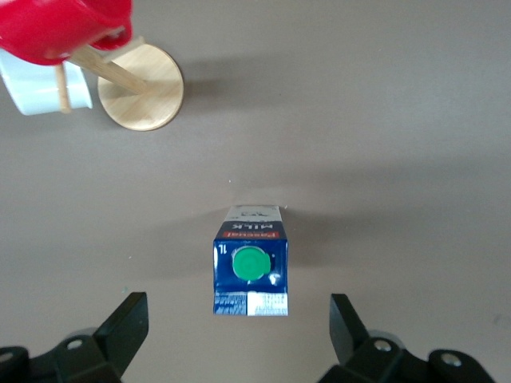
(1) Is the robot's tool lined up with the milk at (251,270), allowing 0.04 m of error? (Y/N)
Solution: Y
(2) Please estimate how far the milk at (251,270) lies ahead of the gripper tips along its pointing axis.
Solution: 5.0 in
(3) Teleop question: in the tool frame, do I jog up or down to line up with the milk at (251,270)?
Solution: down
